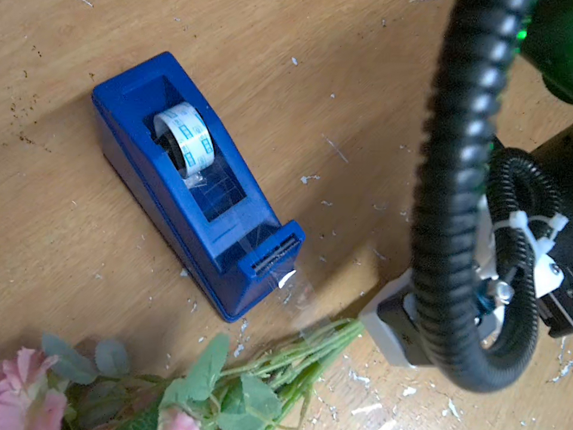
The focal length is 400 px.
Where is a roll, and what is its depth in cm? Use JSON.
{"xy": [185, 136], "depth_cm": 22.6}
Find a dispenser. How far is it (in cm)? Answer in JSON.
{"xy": [191, 188], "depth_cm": 23.8}
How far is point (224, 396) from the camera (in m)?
0.22
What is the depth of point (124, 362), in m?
0.25
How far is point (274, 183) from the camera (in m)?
0.32
